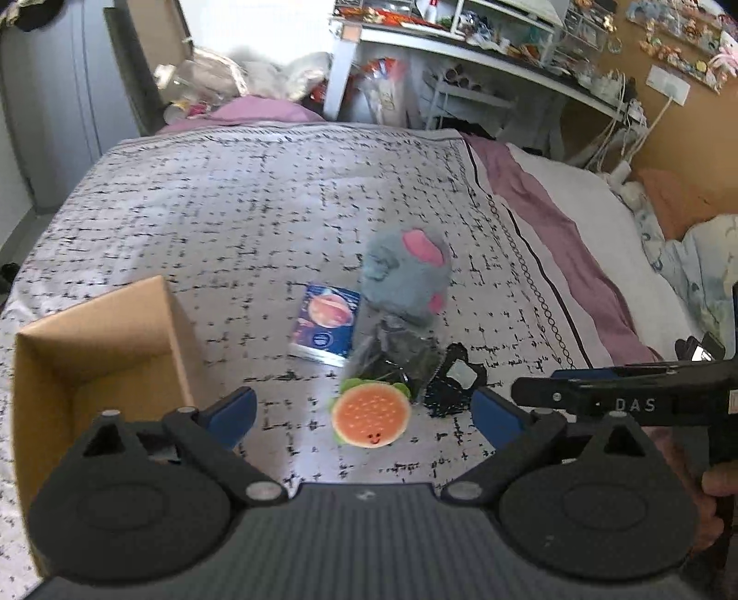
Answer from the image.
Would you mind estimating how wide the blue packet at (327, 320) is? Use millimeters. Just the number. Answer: 51
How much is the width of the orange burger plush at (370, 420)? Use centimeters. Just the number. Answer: 5.9
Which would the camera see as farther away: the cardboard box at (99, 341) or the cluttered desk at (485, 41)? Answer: cluttered desk
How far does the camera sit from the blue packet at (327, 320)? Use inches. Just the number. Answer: 11.9
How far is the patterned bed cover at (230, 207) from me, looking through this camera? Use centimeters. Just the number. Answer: 43.3
